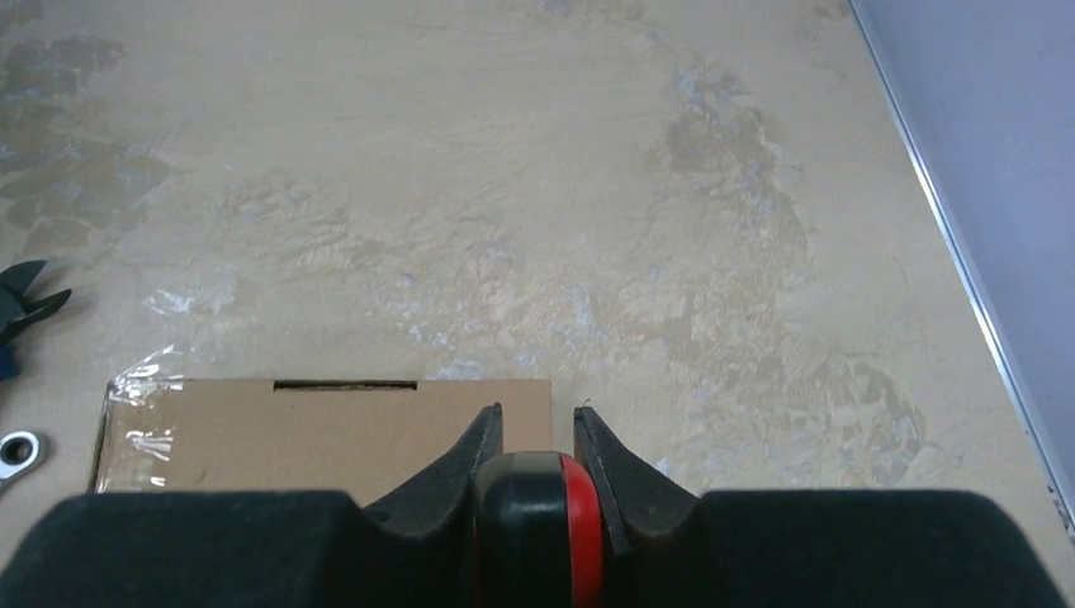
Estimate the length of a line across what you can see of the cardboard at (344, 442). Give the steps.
True span ≈ 22.7 cm
Edges: (99, 442), (550, 442)
Apparent span = 550 − 99 = 451 px
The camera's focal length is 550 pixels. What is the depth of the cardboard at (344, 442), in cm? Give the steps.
Depth = focal length × true span / apparent span = 550 × 22.7 / 451 = 27.7 cm
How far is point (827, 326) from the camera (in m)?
0.350
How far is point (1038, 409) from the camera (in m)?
0.364
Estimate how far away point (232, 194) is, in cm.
31.1
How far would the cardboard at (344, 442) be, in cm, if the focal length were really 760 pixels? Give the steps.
Depth = focal length × true span / apparent span = 760 × 22.7 / 451 = 38.3 cm
